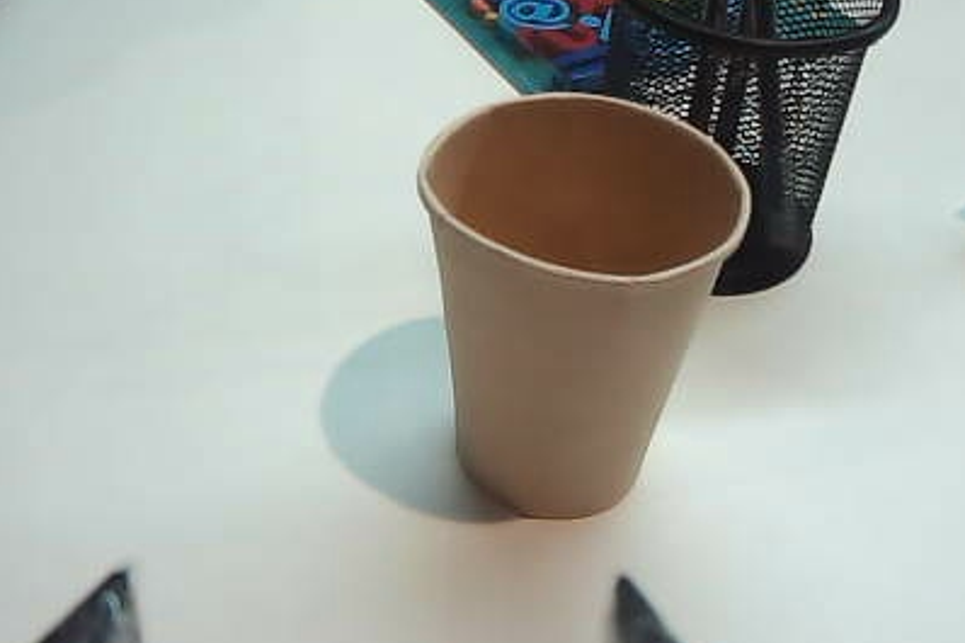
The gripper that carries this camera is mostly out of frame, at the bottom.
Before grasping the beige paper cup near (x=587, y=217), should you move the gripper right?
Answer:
yes
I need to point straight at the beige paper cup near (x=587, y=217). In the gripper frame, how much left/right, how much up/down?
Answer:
3.8 cm right; 7.5 cm down.
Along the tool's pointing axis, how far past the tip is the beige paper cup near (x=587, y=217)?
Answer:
Roughly 19.2 cm.
